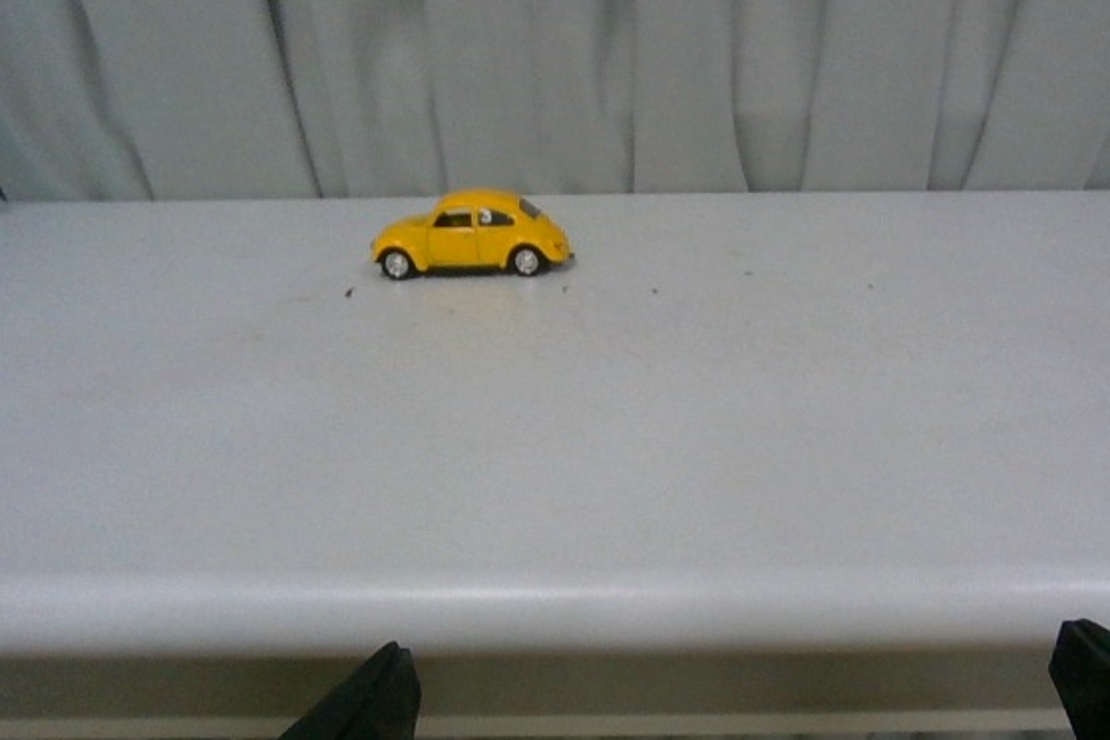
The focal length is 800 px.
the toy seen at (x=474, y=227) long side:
11.1 centimeters.
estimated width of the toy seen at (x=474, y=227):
4.6 centimeters.
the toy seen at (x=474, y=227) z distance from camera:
47.1 centimeters.
